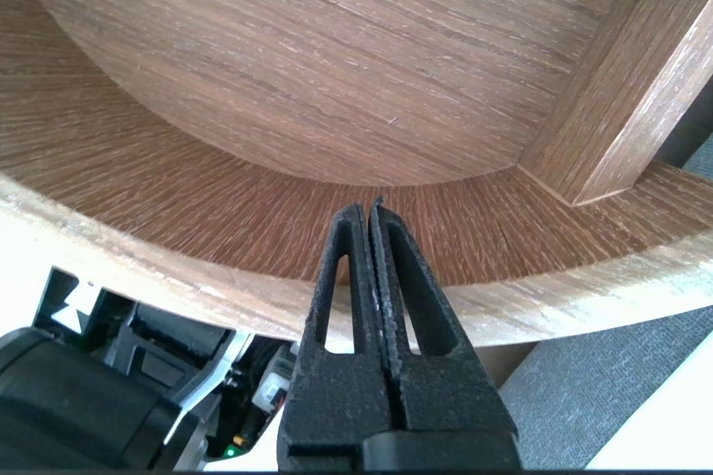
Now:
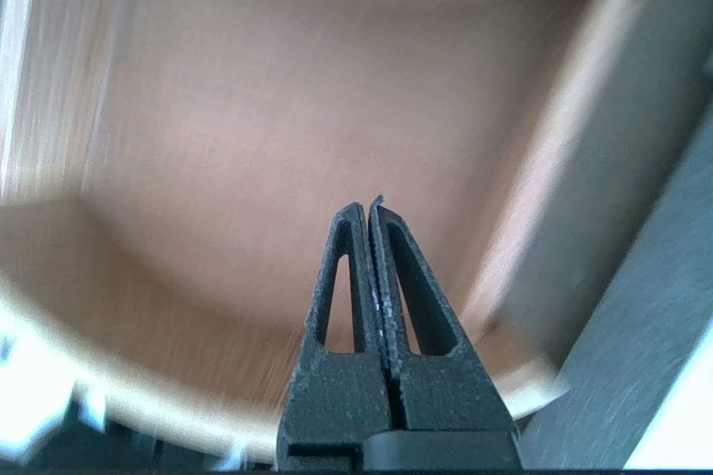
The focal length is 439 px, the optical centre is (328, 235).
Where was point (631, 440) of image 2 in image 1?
[643, 386]
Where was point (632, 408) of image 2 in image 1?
[649, 353]
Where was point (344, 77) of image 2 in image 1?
out of view
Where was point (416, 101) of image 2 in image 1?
out of view
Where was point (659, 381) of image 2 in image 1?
[687, 328]
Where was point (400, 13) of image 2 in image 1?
out of view
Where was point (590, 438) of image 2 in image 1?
[595, 379]
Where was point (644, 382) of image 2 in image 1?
[668, 328]
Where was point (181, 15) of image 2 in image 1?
out of view
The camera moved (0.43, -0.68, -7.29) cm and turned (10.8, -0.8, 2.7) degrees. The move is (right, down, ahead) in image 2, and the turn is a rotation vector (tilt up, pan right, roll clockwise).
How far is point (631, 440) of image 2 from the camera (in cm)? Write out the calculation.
In image 1: (643, 386)
Lens distortion: small
Without the rotation = (643, 386) rotated by (-10.8, 0.8, -2.7) degrees = (690, 471)
Disparity in x = 690 - 631 = 59 px
Pixels from centre = 690 - 328 = 362 px
Depth = (focal length * move right - pixels from centre * move ahead) / disparity = (439 * 0.43 - 362 * (-7.29)) / 59 = (188.77 - (-2638.98)) / 59 = 2827.75 / 59 = 47.9 cm
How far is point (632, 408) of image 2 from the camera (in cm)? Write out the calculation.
In image 1: (649, 353)
Lens distortion: small
Without the rotation = (649, 353) rotated by (-10.8, 0.8, -2.7) degrees = (689, 432)
Disparity in x = 689 - 632 = 57 px
Pixels from centre = 689 - 328 = 361 px
Depth = (focal length * move right - pixels from centre * move ahead) / disparity = (439 * 0.43 - 361 * (-7.29)) / 57 = (188.77 - (-2631.69)) / 57 = 2820.46 / 57 = 49.5 cm
